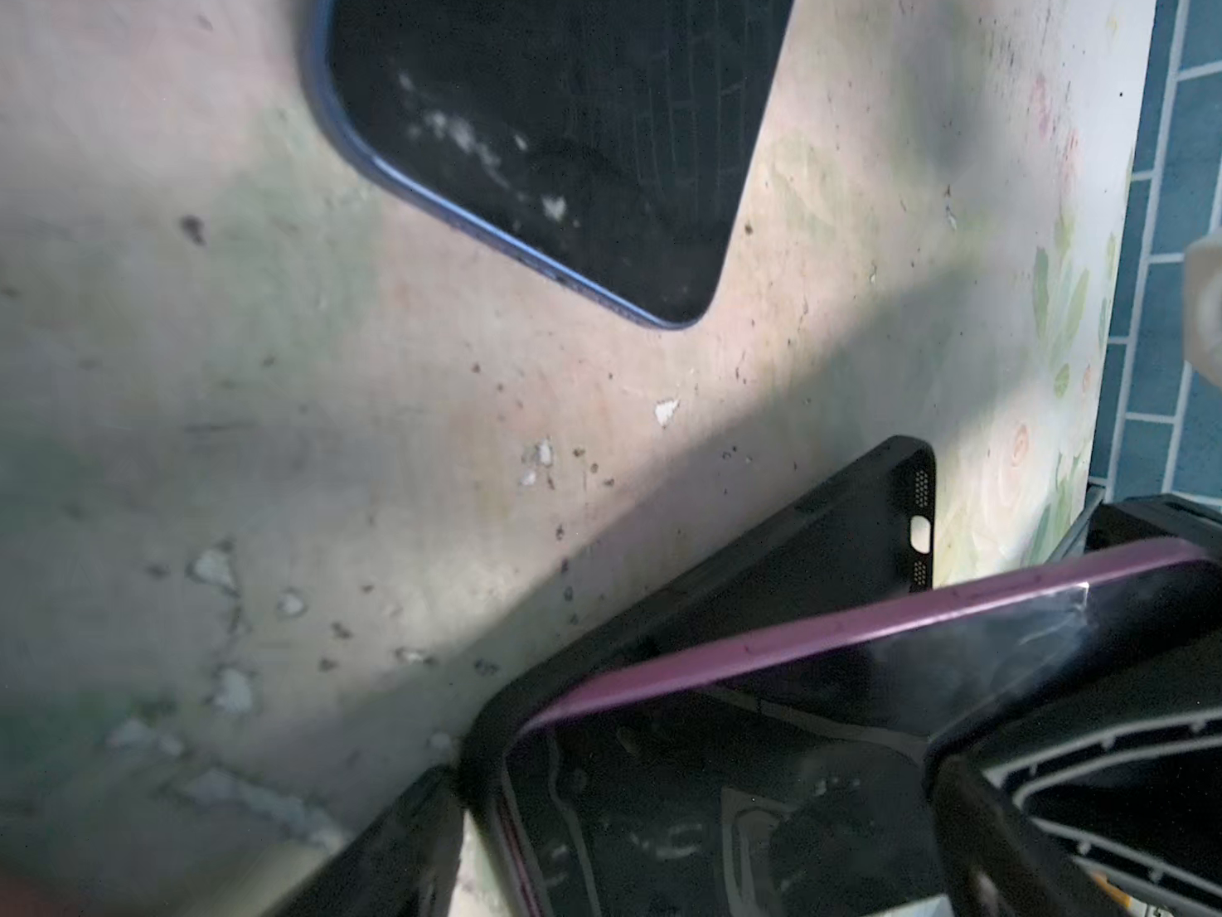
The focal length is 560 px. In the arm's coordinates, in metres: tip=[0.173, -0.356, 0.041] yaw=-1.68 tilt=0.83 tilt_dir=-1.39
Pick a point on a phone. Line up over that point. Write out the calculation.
Phone: pixel (866, 629)
Spot straight below the gripper: (681, 784)
Offset right in the image ≈ 0.026 m
Offset up in the image ≈ 0.023 m
Image right, in the arm's axes = (cos(yaw), sin(yaw)) = (cos(-1.68), sin(-1.68)) = (-0.109, -0.994)
Image up, in the arm's axes = (-sin(yaw), cos(yaw)) = (0.994, -0.109)
Move = offset right × image right + offset up × image up = 0.026 × (-0.109, -0.994) + 0.023 × (0.994, -0.109) = (0.020, -0.028) m
Goal = tip + move = (0.173, -0.356) + (0.020, -0.028) = (0.193, -0.384) m
Distance to move = √(0.020² + (-0.028)²) = 0.034 m
Lined up before the move (within 0.02 m)? 0.034 ≥ 0.02, so no
